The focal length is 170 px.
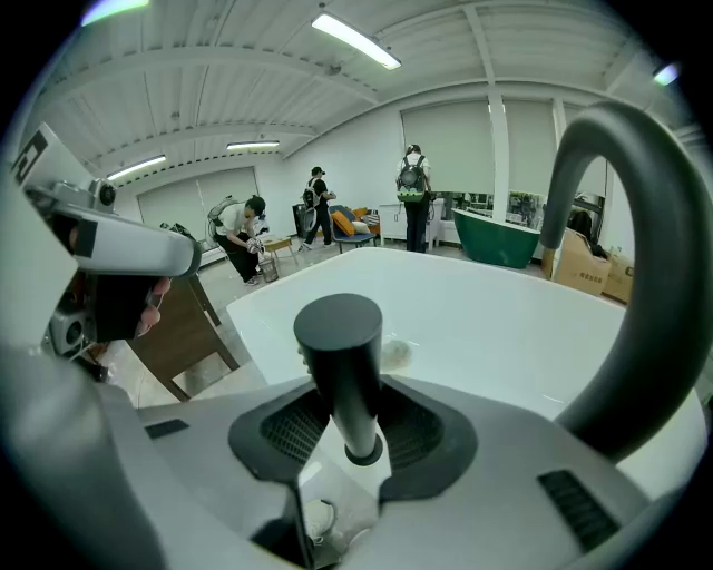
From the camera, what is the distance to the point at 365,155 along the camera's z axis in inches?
110.86

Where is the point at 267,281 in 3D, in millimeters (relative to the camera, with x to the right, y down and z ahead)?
(-1206, -141, 2093)

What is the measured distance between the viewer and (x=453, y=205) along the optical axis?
247.4 cm

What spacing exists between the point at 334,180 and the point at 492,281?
13.446 ft

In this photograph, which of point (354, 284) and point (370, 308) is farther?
point (354, 284)

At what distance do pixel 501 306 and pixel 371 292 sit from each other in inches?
22.53

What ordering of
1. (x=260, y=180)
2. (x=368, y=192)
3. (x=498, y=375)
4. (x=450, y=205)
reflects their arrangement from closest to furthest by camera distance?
(x=498, y=375) → (x=450, y=205) → (x=368, y=192) → (x=260, y=180)

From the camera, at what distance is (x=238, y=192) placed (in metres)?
3.54

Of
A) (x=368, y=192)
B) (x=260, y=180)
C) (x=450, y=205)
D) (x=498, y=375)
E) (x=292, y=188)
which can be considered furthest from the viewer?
(x=292, y=188)

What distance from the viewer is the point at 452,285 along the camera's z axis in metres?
0.60

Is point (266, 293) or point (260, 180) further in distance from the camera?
point (260, 180)

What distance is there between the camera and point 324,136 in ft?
10.00

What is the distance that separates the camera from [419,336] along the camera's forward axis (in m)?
0.74

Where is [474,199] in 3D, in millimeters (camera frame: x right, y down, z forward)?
(1889, -1496, 2208)

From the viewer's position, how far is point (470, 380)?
569mm

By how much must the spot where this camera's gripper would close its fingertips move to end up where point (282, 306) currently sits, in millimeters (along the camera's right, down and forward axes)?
(-259, 0, 454)

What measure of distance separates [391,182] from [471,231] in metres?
1.84

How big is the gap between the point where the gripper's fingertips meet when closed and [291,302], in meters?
0.54

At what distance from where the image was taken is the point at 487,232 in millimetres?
1657

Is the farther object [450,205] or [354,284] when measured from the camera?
[450,205]

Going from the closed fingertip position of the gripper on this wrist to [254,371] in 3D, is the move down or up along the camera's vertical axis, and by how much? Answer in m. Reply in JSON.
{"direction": "down", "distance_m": 0.429}

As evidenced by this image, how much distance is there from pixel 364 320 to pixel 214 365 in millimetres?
1388

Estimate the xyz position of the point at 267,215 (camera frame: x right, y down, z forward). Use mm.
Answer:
(-2621, -2228, 4310)

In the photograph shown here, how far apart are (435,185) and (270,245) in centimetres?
282.8

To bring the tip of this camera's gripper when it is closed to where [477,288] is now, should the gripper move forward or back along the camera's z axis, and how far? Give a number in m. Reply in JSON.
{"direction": "forward", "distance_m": 0.435}

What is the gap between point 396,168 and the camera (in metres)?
2.64

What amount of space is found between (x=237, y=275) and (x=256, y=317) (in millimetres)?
2722
